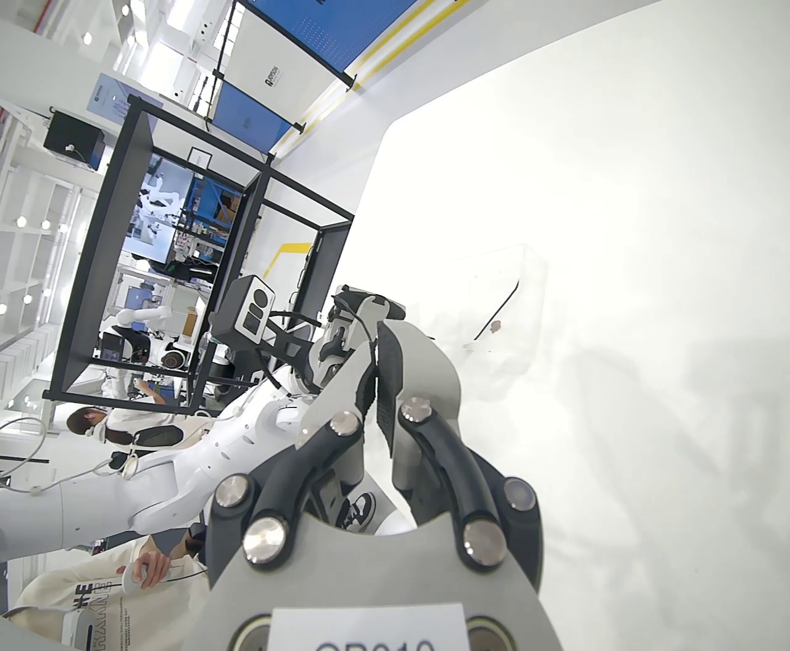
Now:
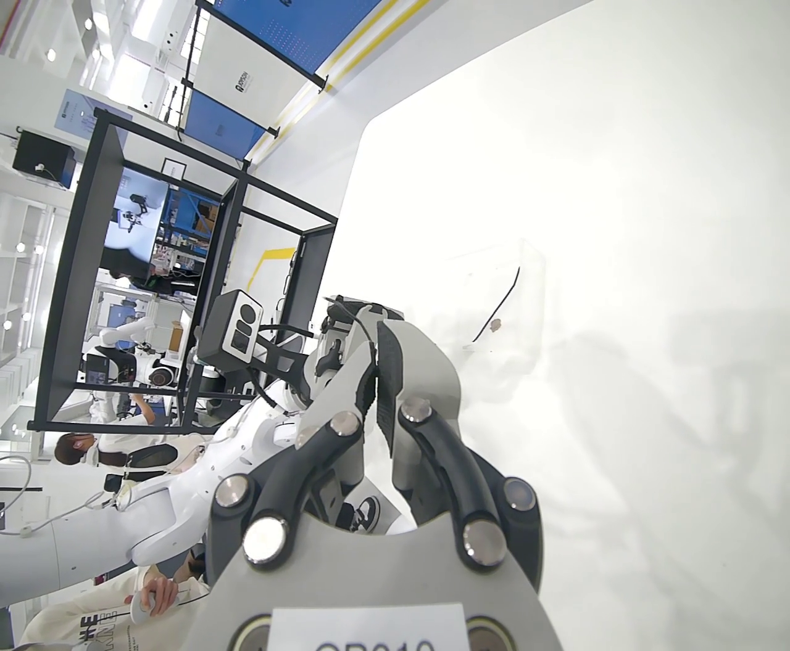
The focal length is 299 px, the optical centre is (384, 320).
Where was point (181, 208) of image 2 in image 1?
[204, 197]
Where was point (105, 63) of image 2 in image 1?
[139, 49]
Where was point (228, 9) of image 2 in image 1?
[262, 4]
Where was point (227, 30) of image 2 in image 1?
[260, 24]
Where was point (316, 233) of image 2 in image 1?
[333, 229]
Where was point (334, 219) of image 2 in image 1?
[351, 216]
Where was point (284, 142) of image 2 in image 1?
[308, 138]
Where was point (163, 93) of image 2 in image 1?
[194, 82]
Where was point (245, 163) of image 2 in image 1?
[270, 156]
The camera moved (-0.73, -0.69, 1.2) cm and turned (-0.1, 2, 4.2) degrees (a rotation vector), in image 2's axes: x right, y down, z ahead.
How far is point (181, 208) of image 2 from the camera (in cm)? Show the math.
In image 1: (204, 197)
Lens distortion: small
With the camera's turn undone = (204, 197) rotated by (0.1, -2, -4.2) degrees = (181, 208)
Shift in x = 181 - 181 = 0 px, too small to triangulate
Depth by eye ≈ 350.4 cm
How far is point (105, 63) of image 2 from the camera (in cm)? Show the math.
In image 1: (139, 49)
Lens distortion: too large to triangulate
Depth by eye ≈ 327.2 cm
